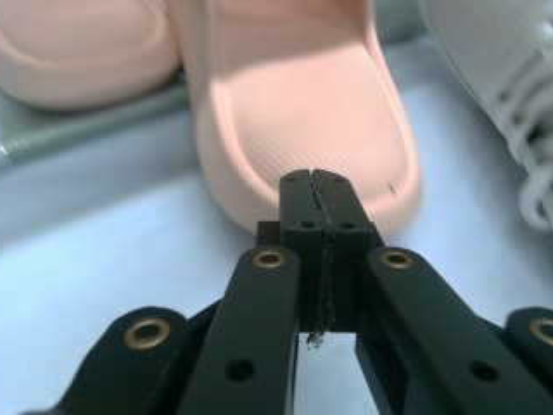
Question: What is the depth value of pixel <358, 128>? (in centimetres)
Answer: 15.5

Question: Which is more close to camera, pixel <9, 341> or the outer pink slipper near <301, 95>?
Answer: pixel <9, 341>

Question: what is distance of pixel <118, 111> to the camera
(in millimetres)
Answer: 179

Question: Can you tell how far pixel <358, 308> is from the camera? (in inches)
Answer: 3.2

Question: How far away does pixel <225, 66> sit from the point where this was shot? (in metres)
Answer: 0.159

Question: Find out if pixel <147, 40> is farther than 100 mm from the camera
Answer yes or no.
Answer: Yes.

